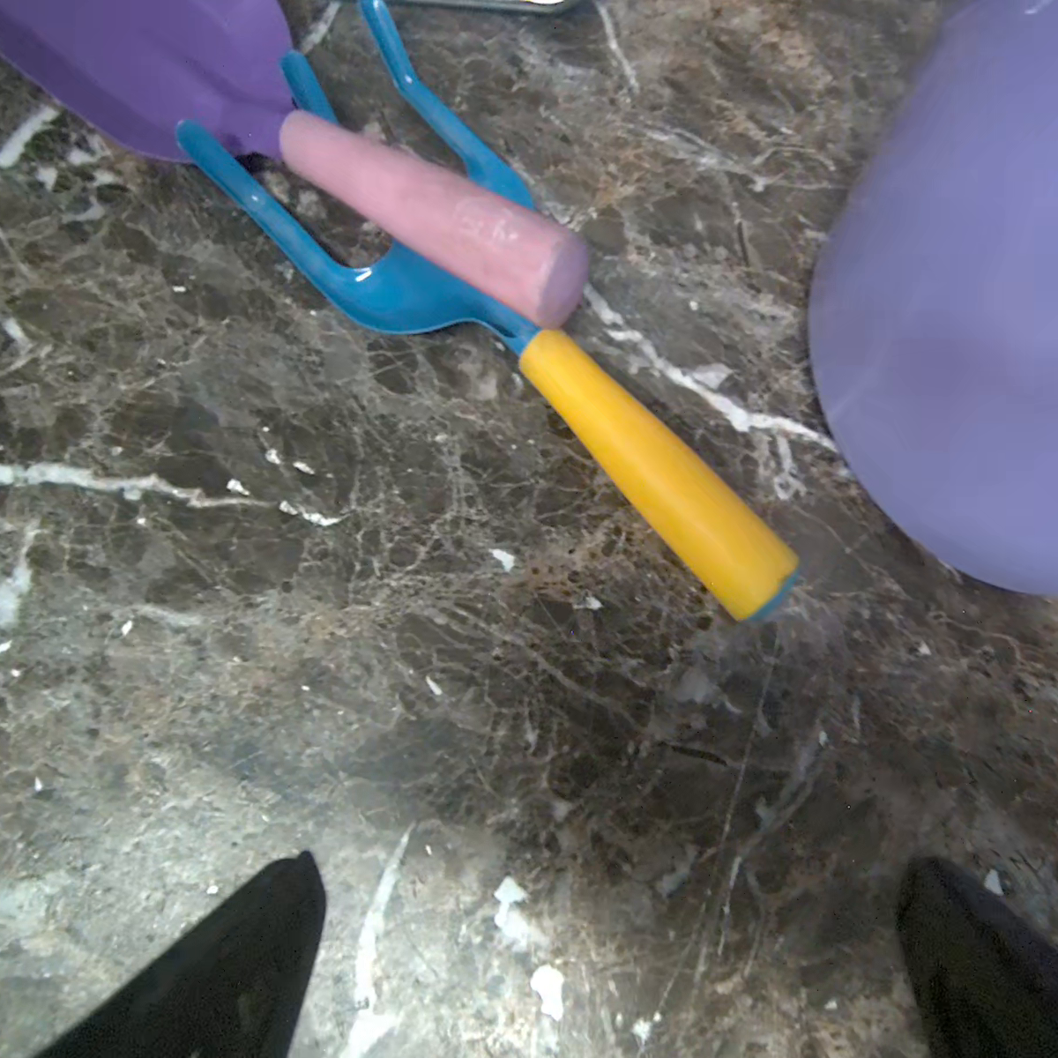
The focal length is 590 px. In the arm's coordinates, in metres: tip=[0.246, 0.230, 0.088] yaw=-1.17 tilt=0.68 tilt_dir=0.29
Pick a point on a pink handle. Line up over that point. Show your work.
Pink handle: at (490, 240)
Going straight down, the gripper lands at: (581, 792)
Error right in the image ≈ -0.028 m
Error up in the image ≈ 0.138 m
Image right, in the arm's axes = (cos(yaw), sin(yaw)) = (cos(-1.17), sin(-1.17)) = (0.390, -0.921)
Image up, in the arm's axes = (-sin(yaw), cos(yaw)) = (0.921, 0.390)
Move = error right × image right + error up × image up = -0.028 × (0.390, -0.921) + 0.138 × (0.921, 0.390) = (0.116, 0.080) m
Goal = tip + move = (0.246, 0.230) + (0.116, 0.080) = (0.362, 0.310) m
Length of the move = √(0.116² + 0.080²) = 0.141 m
Lined up already (within 0.02 m)? 0.141 ≥ 0.02, so no
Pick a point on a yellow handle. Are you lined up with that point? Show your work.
Yellow handle: at (719, 538)
Going straight down, the gripper lands at: (581, 792)
Error right in the image ≈ 0.037 m
Error up in the image ≈ 0.067 m
Image right, in the arm's axes = (cos(yaw), sin(yaw)) = (cos(-1.17), sin(-1.17)) = (0.390, -0.921)
Image up, in the arm's axes = (-sin(yaw), cos(yaw)) = (0.921, 0.390)
Move = error right × image right + error up × image up = 0.037 × (0.390, -0.921) + 0.067 × (0.921, 0.390) = (0.076, -0.008) m
Goal = tip + move = (0.246, 0.230) + (0.076, -0.008) = (0.322, 0.222) m
Length of the move = √(0.076² + (-0.008)²) = 0.076 m
Lined up (within 0.02 m)? 0.076 ≥ 0.02, so no
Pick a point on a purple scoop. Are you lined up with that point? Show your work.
Purple scoop: at (144, 63)
Going straight down, the gripper lands at: (581, 792)
Error right in the image ≈ -0.141 m
Error up in the image ≈ 0.205 m
Image right, in the arm's axes = (cos(yaw), sin(yaw)) = (cos(-1.17), sin(-1.17)) = (0.390, -0.921)
Image up, in the arm's axes = (-sin(yaw), cos(yaw)) = (0.921, 0.390)
Move = error right × image right + error up × image up = -0.141 × (0.390, -0.921) + 0.205 × (0.921, 0.390) = (0.134, 0.210) m
Goal = tip + move = (0.246, 0.230) + (0.134, 0.210) = (0.380, 0.440) m
Length of the move = √(0.134² + 0.210²) = 0.249 m
Lined up (within 0.02 m)? 0.249 ≥ 0.02, so no
